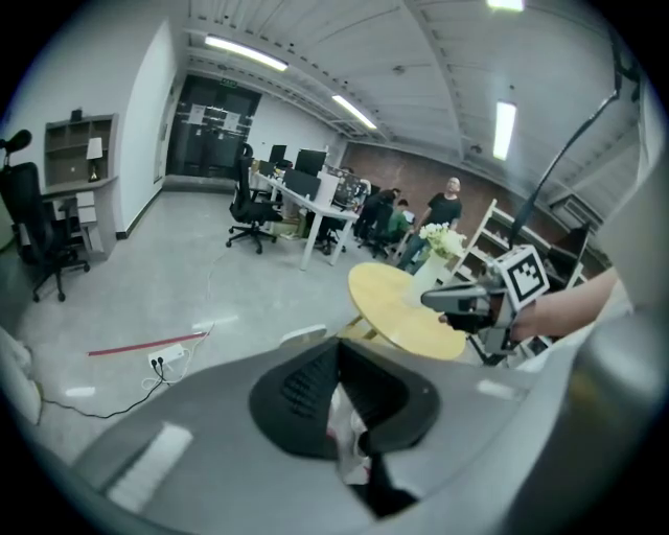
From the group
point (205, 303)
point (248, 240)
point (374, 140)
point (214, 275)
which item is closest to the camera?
point (205, 303)

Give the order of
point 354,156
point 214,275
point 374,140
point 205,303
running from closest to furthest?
point 205,303, point 214,275, point 374,140, point 354,156

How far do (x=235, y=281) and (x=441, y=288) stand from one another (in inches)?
59.25

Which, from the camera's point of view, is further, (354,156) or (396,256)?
(354,156)

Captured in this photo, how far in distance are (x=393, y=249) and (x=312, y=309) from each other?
278.0 centimetres

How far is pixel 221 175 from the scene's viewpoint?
3194 millimetres

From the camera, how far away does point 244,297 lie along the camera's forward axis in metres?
1.17

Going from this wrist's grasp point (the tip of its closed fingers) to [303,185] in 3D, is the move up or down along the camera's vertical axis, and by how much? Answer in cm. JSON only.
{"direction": "up", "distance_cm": 85.7}

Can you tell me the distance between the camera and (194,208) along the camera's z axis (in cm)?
208.7

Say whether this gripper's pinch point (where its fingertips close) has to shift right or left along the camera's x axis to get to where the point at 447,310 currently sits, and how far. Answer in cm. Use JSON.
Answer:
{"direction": "right", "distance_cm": 16.4}

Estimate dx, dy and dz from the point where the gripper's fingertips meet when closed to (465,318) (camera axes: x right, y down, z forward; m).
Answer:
(0.208, 0.047, 0.101)

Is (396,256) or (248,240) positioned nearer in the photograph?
(248,240)

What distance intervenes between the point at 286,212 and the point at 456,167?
3.80m

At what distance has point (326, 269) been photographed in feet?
6.75

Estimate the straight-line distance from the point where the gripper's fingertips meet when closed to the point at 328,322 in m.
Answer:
1.30

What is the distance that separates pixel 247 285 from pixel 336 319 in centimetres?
85.5

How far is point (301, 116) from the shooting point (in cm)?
351.8

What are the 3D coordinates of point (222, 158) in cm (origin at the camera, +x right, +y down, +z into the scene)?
(-283.7, -248.2, 299.7)

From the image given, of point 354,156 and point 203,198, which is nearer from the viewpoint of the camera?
point 203,198

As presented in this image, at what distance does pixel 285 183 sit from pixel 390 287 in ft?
6.13

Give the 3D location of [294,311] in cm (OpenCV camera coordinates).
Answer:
(-35.7, 45.4, 126.2)

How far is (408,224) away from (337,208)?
6.353 ft

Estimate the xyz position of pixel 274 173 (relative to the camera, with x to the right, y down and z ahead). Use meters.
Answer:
(-0.965, -1.309, 2.181)

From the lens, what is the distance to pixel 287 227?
2411mm

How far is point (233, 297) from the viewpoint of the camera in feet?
3.69

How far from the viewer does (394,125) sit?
10.045ft

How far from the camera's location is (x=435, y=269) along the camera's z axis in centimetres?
54.4
